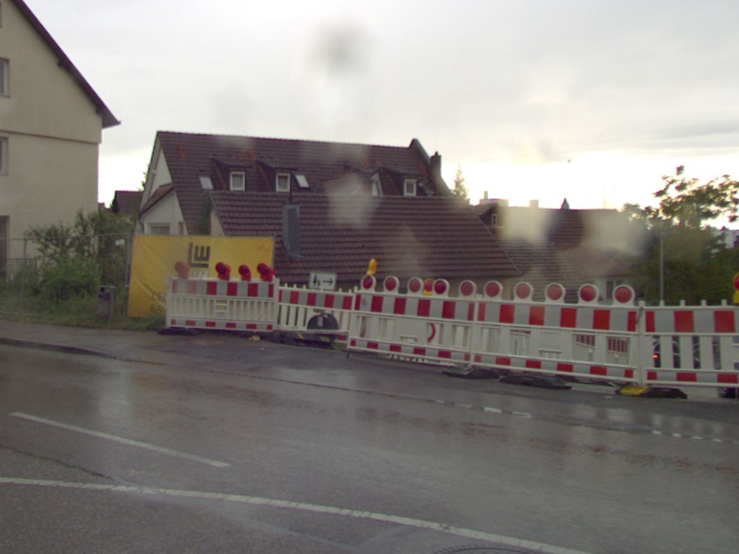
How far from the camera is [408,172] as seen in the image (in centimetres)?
4911

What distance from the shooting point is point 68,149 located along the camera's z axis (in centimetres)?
2794

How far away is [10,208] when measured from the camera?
84.6 ft

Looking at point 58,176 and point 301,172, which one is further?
point 301,172

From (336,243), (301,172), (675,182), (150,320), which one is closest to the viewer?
(150,320)

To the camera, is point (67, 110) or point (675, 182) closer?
point (67, 110)

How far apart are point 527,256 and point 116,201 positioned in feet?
144

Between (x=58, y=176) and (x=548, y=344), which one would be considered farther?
(x=58, y=176)

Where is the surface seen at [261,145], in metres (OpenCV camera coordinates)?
(-6.62, -7.86, 44.52)

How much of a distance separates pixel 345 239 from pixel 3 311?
12.2 meters

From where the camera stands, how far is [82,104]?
92.9 feet

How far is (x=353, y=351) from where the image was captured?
37.9 ft

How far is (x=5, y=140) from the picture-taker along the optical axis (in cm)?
2559

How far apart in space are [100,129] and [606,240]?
1438 inches

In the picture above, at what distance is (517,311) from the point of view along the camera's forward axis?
10250 mm

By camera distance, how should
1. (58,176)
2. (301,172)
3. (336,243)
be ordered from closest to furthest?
1. (336,243)
2. (58,176)
3. (301,172)

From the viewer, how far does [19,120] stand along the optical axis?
26.0m

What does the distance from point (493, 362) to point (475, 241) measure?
18947 mm

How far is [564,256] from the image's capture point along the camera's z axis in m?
55.3

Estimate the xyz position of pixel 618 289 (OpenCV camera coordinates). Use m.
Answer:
(17.06, 0.81, 54.41)

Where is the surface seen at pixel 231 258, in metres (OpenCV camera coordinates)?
(-2.80, -0.36, 14.70)

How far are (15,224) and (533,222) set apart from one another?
39.9 m

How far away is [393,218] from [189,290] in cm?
1536
